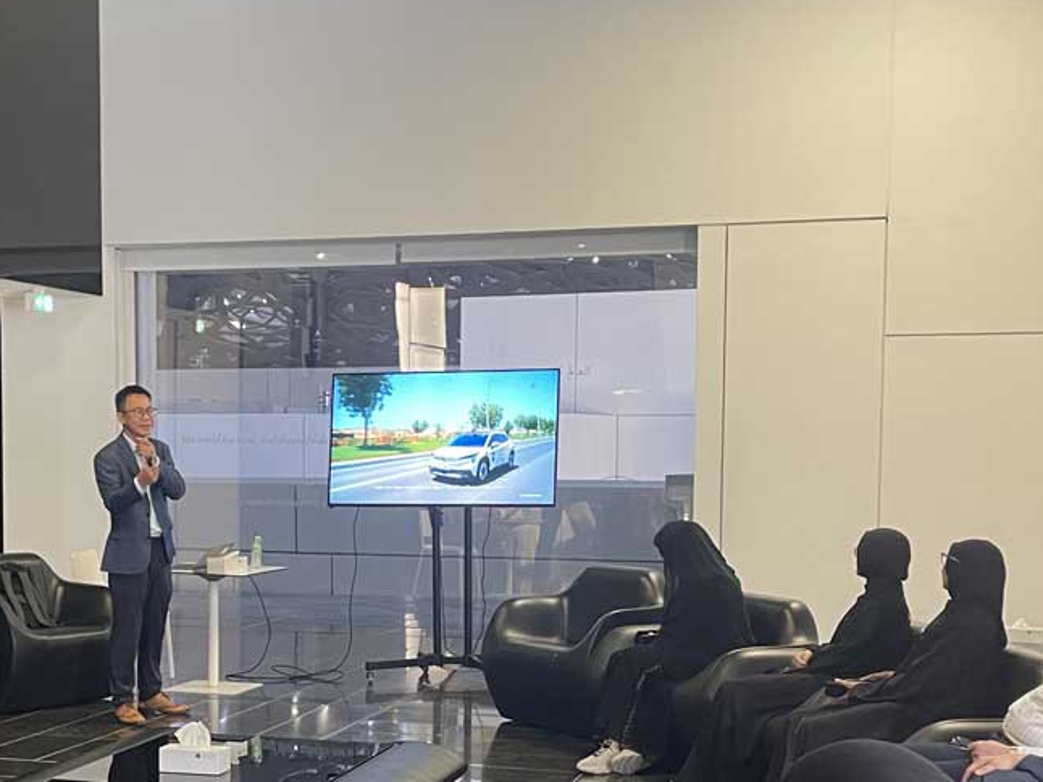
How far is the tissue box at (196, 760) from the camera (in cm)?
675.4
